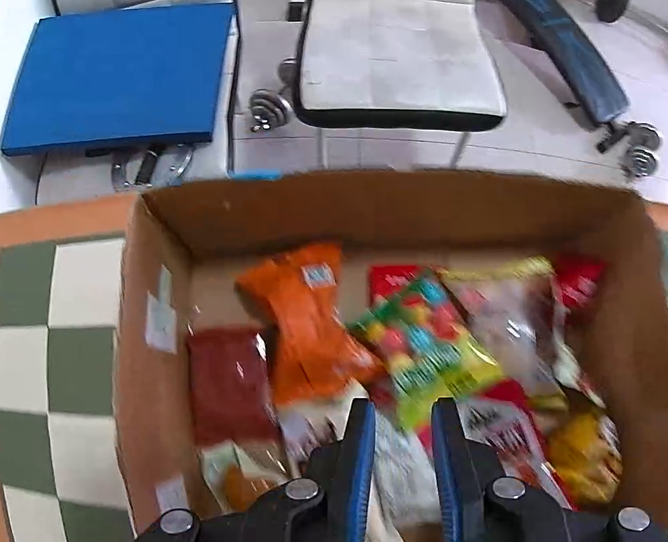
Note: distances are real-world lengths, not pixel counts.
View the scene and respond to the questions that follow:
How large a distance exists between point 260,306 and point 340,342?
2.70 inches

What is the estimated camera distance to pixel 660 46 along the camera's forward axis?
1.542 m

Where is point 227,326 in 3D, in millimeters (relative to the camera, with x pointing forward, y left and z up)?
(294, 79, -39)

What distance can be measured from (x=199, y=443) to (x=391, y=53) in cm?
84.3

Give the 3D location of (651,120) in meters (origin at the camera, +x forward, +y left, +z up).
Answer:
(1.331, -1.360, 0.710)

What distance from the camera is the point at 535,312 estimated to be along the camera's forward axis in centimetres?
27.2

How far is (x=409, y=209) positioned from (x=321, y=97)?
599 mm

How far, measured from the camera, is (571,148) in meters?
1.238

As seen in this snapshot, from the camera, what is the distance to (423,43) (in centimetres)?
82.7

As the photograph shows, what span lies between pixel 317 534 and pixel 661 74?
7.976ft

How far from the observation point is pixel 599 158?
123.3 cm

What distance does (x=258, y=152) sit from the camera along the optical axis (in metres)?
1.150

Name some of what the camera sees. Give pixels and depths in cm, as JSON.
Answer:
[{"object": "blue cushion", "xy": [122, 75], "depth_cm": 65.9}, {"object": "weight bench", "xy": [557, 42], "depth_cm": 120.7}, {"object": "open cardboard box", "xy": [658, 316], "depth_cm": 22.1}]

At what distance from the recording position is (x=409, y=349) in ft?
0.848

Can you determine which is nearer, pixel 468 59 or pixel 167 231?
pixel 167 231

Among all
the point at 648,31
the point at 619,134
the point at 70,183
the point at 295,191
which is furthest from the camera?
the point at 648,31

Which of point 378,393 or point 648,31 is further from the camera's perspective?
point 648,31

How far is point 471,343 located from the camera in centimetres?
25.4
